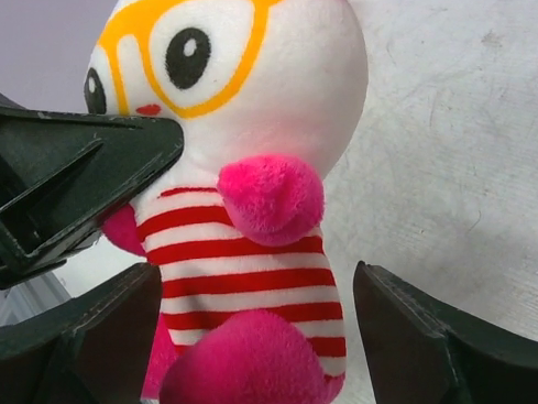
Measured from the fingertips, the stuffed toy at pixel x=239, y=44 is 7.3 cm away.
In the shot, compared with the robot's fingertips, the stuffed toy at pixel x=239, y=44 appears higher.
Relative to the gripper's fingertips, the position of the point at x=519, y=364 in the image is lower.
